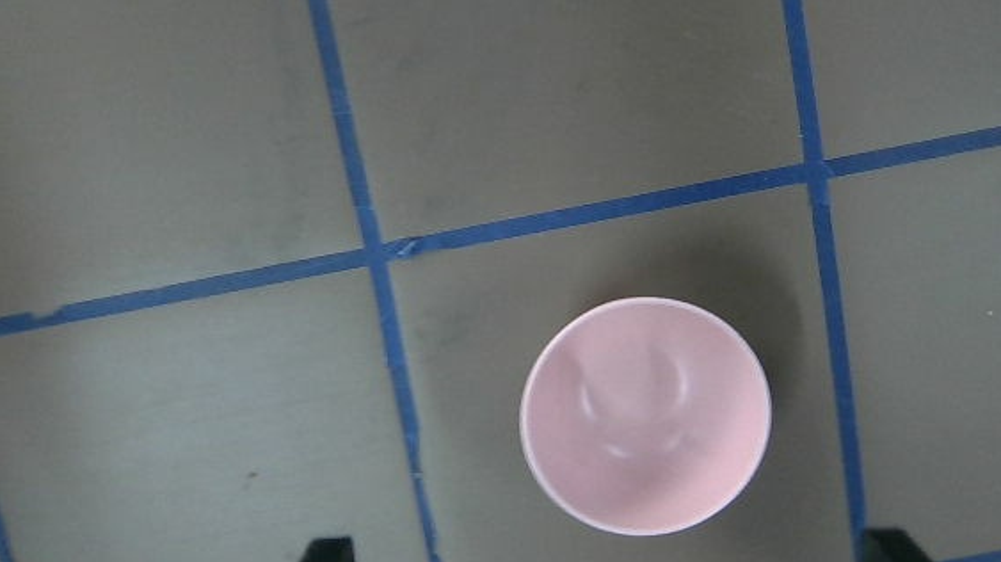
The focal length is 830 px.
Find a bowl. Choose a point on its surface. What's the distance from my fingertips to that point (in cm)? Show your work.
Where the fingertips would meet: at (602, 552), depth ≈ 16.0 cm
Bowl: at (646, 402), depth ≈ 44.6 cm
Ahead = object depth − fingertip depth = 44.6 − 16.0 = 28.6 cm
Right of the fingertips ≈ 4.6 cm
Down from the fingertips ≈ 2.2 cm
Distance = √(ahead² + right² + down²) = √(28.6² + 4.6² + 2.2²) = 29.1 cm
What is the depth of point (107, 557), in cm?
46.6
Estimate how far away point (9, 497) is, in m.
0.461
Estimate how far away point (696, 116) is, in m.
0.426
